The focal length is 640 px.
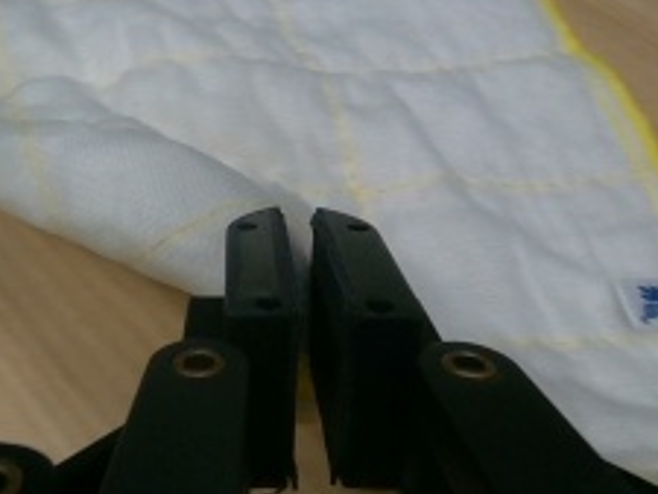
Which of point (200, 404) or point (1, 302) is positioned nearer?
point (200, 404)

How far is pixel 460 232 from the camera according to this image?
0.556 ft

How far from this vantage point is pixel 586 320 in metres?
0.161

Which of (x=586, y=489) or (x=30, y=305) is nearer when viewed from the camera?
(x=586, y=489)

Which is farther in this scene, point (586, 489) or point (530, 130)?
point (530, 130)

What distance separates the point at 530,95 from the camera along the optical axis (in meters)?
0.201

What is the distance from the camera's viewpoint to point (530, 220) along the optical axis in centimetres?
17.7

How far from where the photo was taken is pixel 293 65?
189mm

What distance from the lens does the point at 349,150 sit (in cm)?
17.8

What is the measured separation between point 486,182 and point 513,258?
0.080 ft

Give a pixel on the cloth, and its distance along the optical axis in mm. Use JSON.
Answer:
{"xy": [273, 74], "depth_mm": 187}

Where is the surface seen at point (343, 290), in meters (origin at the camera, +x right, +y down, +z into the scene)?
(0.002, 0.006, 0.085)

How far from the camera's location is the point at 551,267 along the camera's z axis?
169 millimetres

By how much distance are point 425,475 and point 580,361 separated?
90mm

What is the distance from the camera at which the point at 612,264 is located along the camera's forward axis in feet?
0.573

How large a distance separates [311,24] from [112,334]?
0.116 meters

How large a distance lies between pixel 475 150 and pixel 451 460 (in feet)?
0.432

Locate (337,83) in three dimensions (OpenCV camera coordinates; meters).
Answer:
(0.002, -0.048, 0.188)
